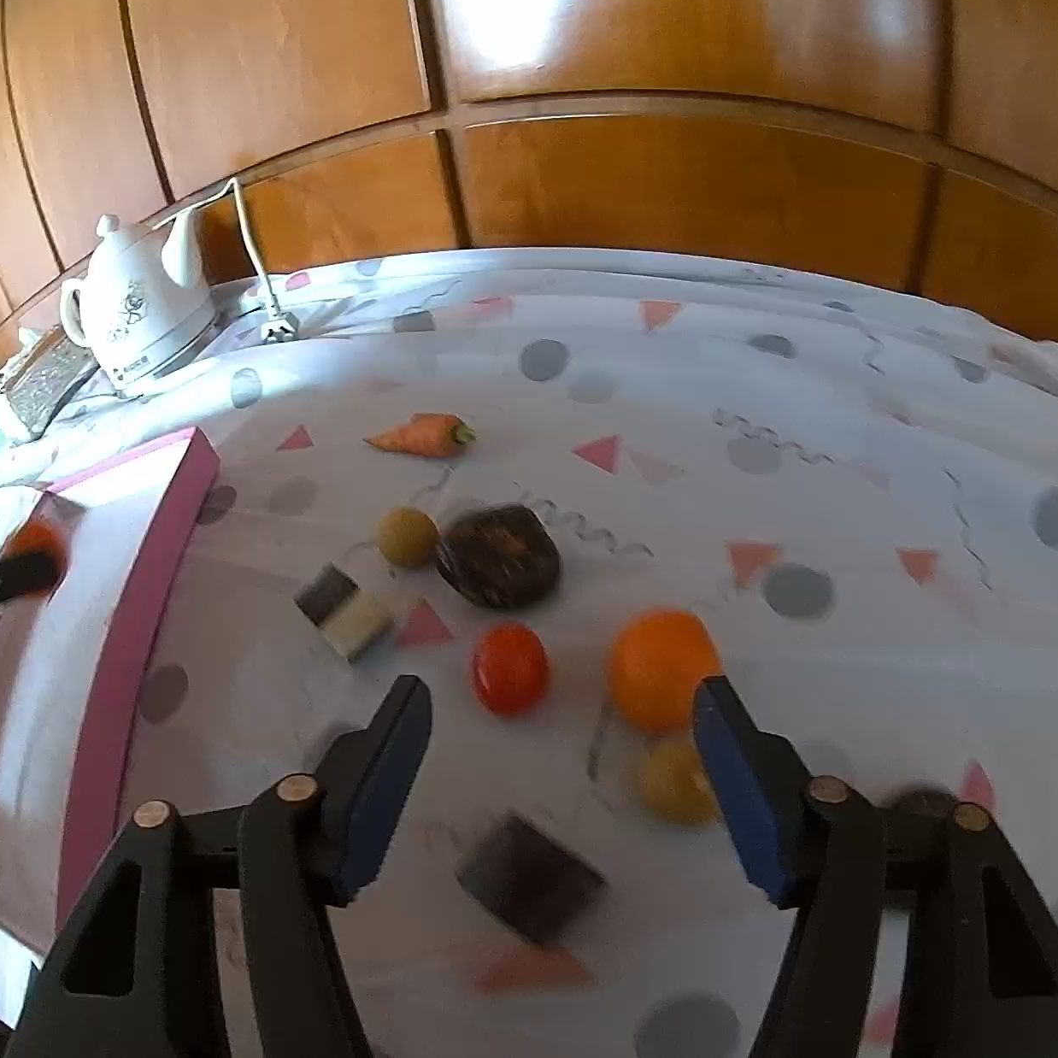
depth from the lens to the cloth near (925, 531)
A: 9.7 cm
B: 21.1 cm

B

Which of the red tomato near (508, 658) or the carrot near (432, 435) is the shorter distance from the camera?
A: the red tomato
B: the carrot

A

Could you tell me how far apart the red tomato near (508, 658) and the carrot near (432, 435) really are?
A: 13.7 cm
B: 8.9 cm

A

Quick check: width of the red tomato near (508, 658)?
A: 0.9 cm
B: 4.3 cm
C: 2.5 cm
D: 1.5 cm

C

